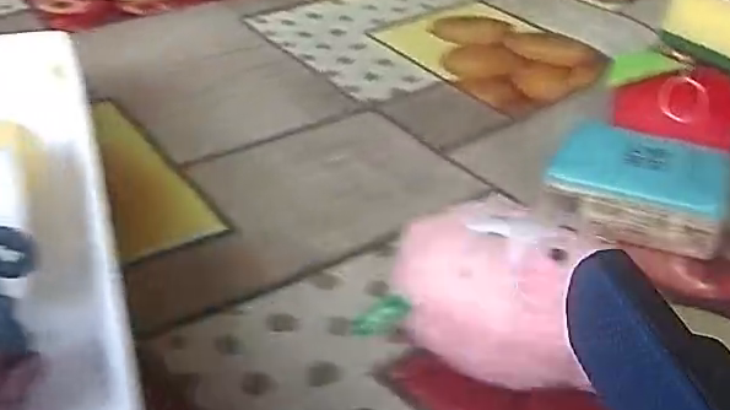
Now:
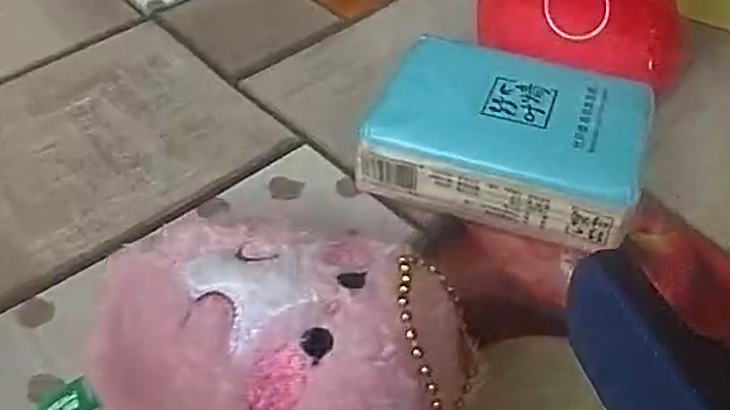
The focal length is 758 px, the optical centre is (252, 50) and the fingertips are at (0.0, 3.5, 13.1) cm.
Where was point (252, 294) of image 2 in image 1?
[514, 231]
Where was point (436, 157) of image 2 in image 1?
[595, 188]
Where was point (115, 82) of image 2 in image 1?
[354, 147]
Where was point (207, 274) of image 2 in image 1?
[482, 222]
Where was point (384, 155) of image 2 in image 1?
[560, 188]
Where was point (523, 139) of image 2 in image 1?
[651, 179]
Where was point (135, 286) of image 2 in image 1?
[425, 236]
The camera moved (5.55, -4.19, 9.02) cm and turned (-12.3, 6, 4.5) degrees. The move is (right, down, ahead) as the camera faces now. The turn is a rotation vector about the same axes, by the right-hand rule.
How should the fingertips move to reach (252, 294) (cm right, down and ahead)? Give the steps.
Same point in image 1: (514, 231)
Lens distortion: large, but it mostly cancels out here
Corrected for the turn = (514, 231) rotated by (12.3, -6, -4.5) degrees = (429, 45)
Parallax in y = 45 - 294 = -249 px
Pixels from centre = 45 - 50 = -5 px
Depth = (focal length · move down - pixels from centre · move ahead) / parallax = (758 · (-4.19) - (-5) · 9.02) / (-249) = (-3176.02 - (-45.1)) / (-249) = -3130.92 / (-249) = 12.6 cm
Right of the camera = (x - centre x) · depth / focal length = (252 - 252) · 12.6 / 758 = 0.0 cm
Down from the camera = (y - centre y) · depth / focal length = (294 - 50) · 12.6 / 758 = 4.1 cm
Offset = (right, down, depth) - fingertips = (0.0, 4.1, 12.6) - (0.0, 3.5, 13.1) = (0.0, 0.6, -0.5) cm
Would the fingertips close on that exact spot? yes
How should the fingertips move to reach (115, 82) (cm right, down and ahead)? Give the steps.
Same point in image 1: (354, 147)
Lens distortion: small
Corrected for the turn = (354, 147) rotated by (12.3, -6, -4.5) degrees = (274, -22)
Parallax in x = 274 - 115 = 159 px
Pixels from centre = 274 - 252 = 22 px
Depth = (focal length · move right - pixels from centre · move ahead) / parallax = (758 · 5.55 - 22 · 9.02) / 159 = (4206.9 - 198.44) / 159 = 4008.46 / 159 = 25.2 cm
Right of the camera = (x - centre x) · depth / focal length = (115 - 252) · 25.2 / 758 = -4.6 cm
Down from the camera = (y - centre y) · depth / focal length = (82 - 50) · 25.2 / 758 = 1.1 cm
Offset = (right, down, depth) - fingertips = (-4.6, 1.1, 25.2) - (0.0, 3.5, 13.1) = (-4.6, -2.4, 12.1) cm
Would the fingertips close on that exact spot? no
